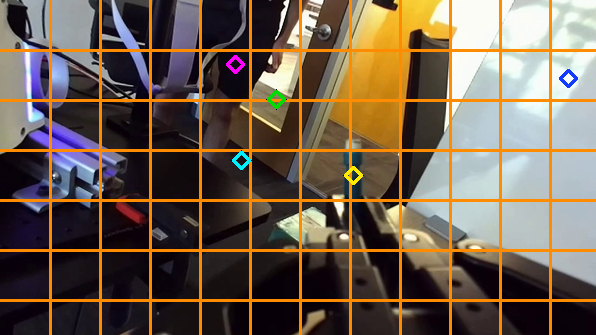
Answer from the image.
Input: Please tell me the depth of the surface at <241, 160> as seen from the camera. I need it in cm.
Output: 248.4 centimeters
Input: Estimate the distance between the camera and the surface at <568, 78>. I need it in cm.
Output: 55.5 centimeters
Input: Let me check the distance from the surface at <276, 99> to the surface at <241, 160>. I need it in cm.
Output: 86.7 centimeters
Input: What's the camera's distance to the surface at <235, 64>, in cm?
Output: 166.0 centimeters
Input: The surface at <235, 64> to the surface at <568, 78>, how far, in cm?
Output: 131.0 centimeters
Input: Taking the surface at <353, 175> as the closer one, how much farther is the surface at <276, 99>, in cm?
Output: 300.3 centimeters
